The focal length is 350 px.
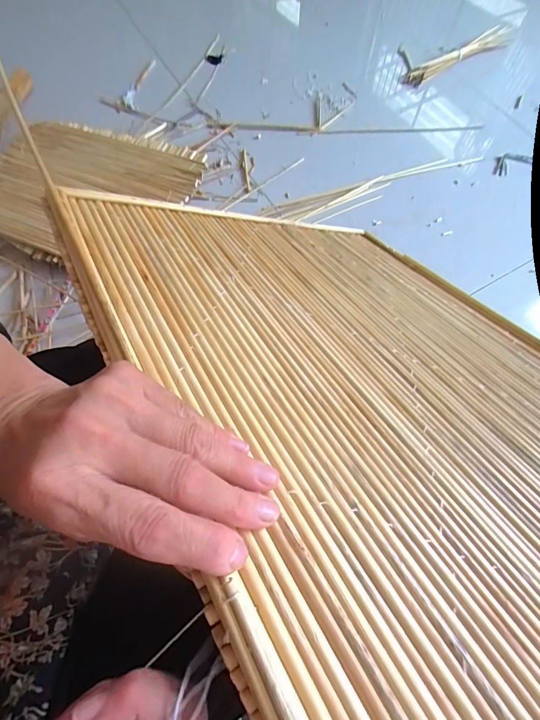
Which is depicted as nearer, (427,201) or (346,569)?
(346,569)

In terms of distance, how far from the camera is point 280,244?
0.429m

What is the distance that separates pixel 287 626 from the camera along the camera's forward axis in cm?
15.5

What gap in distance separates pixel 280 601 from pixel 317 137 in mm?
1108

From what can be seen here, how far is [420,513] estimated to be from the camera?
0.214 metres

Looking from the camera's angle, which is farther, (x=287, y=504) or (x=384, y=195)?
(x=384, y=195)

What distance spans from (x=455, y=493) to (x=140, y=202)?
0.378 m

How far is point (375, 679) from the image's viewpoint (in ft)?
0.494

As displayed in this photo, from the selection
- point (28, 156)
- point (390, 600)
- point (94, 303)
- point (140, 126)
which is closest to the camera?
point (390, 600)

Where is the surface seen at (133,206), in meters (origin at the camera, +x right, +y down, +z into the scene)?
(-0.138, -0.155, 0.353)

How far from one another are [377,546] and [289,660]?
7.1 centimetres

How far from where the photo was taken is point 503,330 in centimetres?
42.1

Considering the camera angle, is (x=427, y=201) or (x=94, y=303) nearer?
(x=94, y=303)

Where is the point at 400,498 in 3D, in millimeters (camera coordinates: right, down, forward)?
(81, 86, 217)

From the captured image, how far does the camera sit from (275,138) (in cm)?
97.5

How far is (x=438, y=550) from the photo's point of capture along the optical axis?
200 mm

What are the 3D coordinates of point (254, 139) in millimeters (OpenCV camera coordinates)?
(-43, -604, 961)

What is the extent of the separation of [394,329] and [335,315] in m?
0.066

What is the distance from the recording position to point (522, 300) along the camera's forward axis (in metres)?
0.808

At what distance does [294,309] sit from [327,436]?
5.34 inches

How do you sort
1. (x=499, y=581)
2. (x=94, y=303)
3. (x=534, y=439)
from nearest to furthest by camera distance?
(x=499, y=581)
(x=94, y=303)
(x=534, y=439)

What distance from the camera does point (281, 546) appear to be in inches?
6.98

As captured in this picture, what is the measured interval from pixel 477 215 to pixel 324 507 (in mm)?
973
